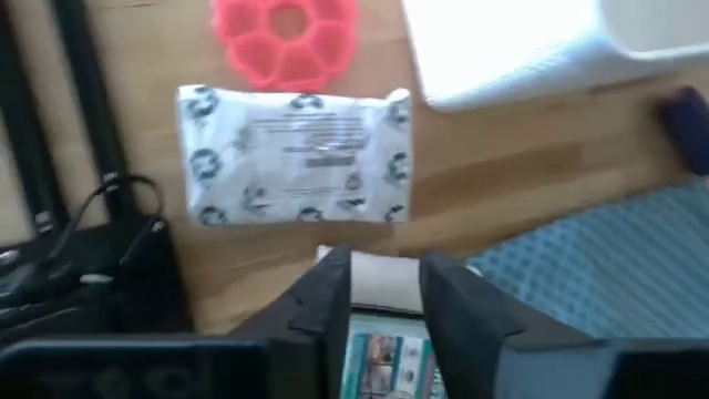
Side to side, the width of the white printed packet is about 10.3 cm.
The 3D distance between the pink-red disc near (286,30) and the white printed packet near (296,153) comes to 11.7 cm.
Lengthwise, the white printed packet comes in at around 18.4 cm.
